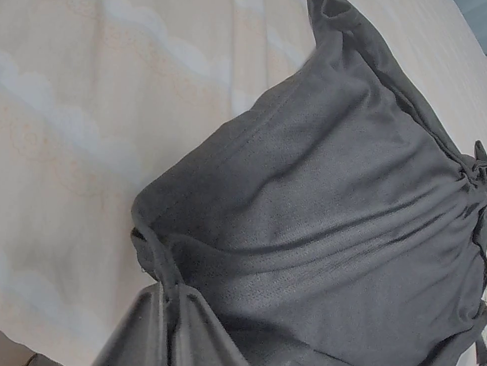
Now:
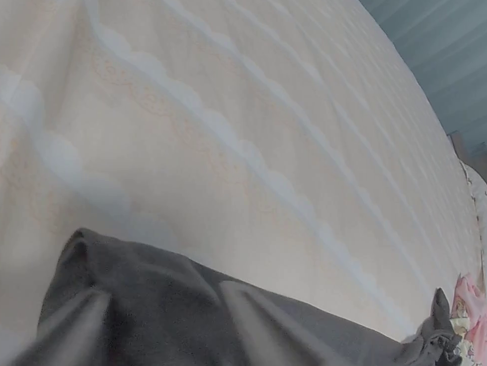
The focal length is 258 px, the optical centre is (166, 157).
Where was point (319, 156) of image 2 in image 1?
[375, 0]
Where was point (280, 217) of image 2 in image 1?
hidden
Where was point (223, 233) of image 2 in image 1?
hidden
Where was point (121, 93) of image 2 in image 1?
out of view
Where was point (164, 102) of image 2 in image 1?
out of view
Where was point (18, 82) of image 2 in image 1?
out of view
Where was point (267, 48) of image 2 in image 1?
out of view
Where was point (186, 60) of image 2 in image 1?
out of view
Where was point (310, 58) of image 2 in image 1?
out of view
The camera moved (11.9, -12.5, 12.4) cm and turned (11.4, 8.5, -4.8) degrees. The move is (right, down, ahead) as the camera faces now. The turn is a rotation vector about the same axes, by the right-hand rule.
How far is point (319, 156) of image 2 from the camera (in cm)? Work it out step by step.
Same point in image 1: (375, 0)
Lens distortion: too large to triangulate
Estimated depth ~ 19.4 cm
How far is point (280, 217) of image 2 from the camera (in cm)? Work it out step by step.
Same point in image 1: hidden, so can't triangulate
Estimated depth ~ 15.2 cm
